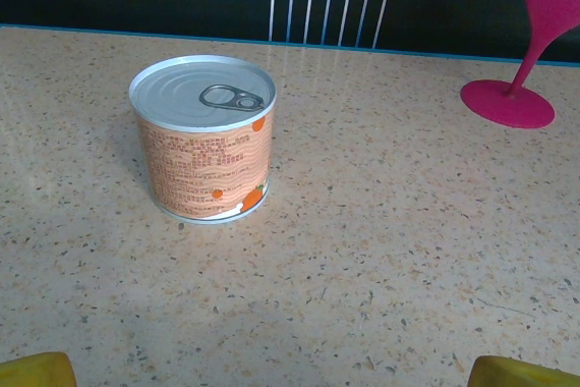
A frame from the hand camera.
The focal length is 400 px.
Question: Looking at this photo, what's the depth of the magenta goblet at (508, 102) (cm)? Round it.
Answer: 33 centimeters

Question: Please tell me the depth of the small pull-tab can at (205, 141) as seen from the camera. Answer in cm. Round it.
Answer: 19 centimeters

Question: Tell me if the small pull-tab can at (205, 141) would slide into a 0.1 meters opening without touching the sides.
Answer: yes

